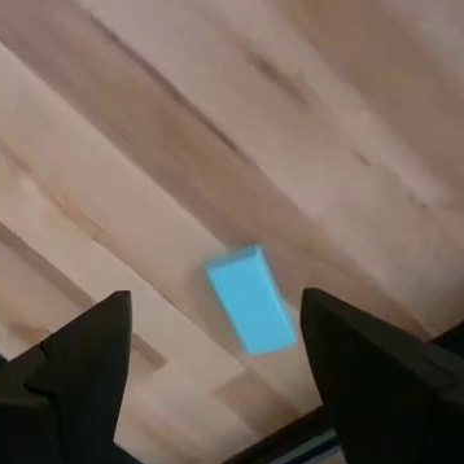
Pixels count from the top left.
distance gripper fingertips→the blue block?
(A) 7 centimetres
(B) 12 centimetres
(B)
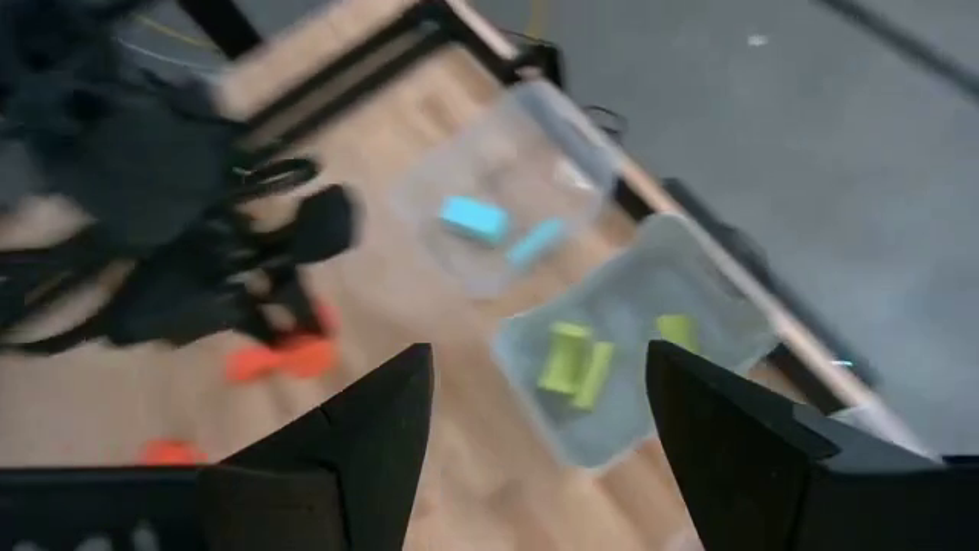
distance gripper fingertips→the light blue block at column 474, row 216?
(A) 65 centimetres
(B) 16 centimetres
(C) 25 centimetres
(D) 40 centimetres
(D)
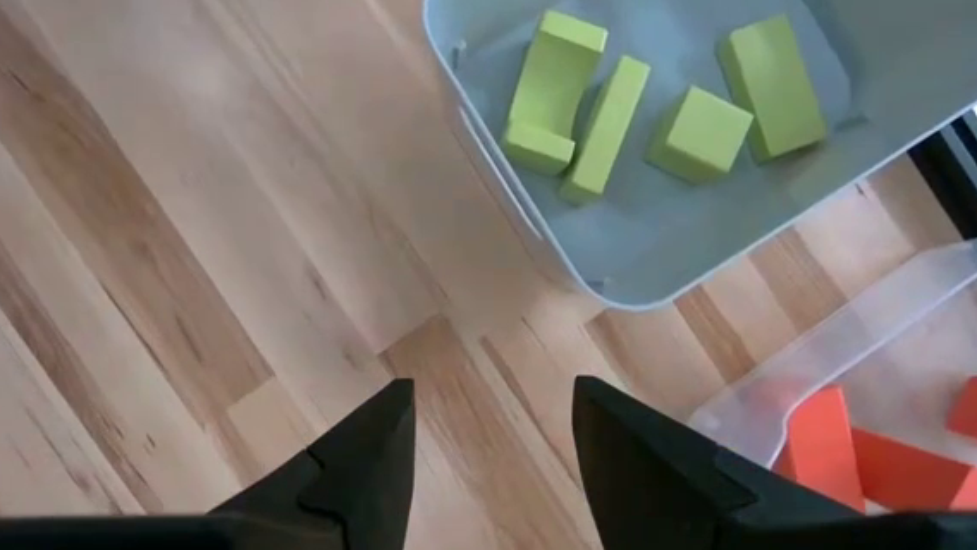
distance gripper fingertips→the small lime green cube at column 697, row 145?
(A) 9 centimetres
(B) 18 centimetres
(B)
